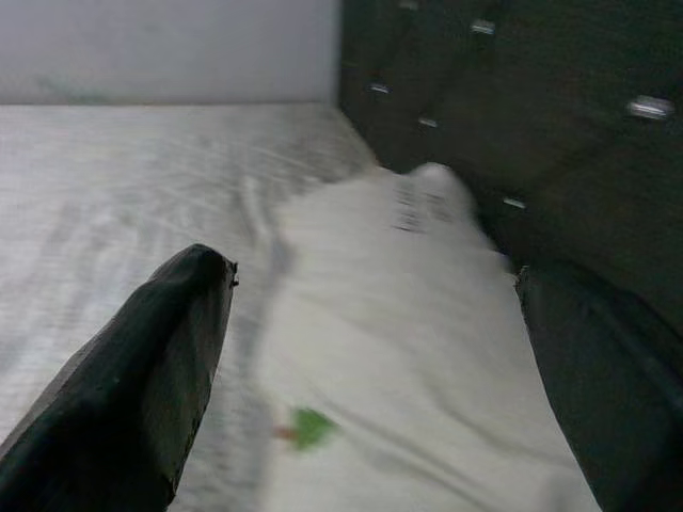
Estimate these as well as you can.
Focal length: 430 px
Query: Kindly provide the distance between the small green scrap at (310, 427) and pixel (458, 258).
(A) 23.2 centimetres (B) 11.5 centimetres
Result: A
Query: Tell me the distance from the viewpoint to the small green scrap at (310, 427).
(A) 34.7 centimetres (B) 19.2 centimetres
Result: A
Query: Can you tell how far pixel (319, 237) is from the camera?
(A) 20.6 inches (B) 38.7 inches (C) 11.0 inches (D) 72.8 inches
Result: A
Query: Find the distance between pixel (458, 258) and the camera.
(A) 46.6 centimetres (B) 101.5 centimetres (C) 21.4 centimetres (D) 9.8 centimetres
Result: A
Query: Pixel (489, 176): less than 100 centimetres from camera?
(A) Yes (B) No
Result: A
